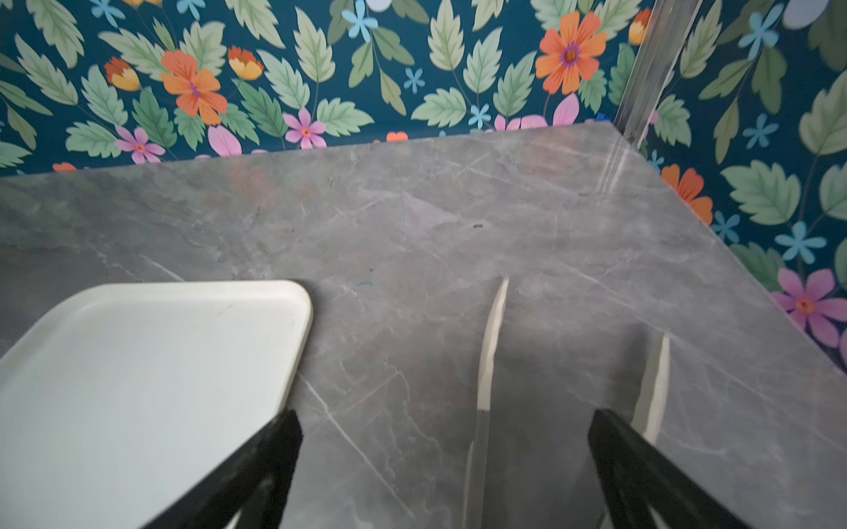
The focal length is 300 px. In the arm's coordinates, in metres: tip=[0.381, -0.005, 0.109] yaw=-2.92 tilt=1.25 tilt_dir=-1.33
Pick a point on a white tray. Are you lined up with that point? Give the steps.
White tray: at (148, 375)
Going straight down, the gripper lands at: (453, 486)
Error right in the image ≈ -0.215 m
Error up in the image ≈ 0.064 m
Image right, in the arm's axes = (cos(yaw), sin(yaw)) = (cos(-2.92), sin(-2.92)) = (-0.976, -0.220)
Image up, in the arm's axes = (-sin(yaw), cos(yaw)) = (0.220, -0.976)
Move = error right × image right + error up × image up = -0.215 × (-0.976, -0.220) + 0.064 × (0.220, -0.976) = (0.224, -0.015) m
Goal = tip + move = (0.381, -0.005) + (0.224, -0.015) = (0.605, -0.020) m
Length of the move = √(0.224² + (-0.015)²) = 0.225 m
Lined up (within 0.02 m)? 0.225 ≥ 0.02, so no
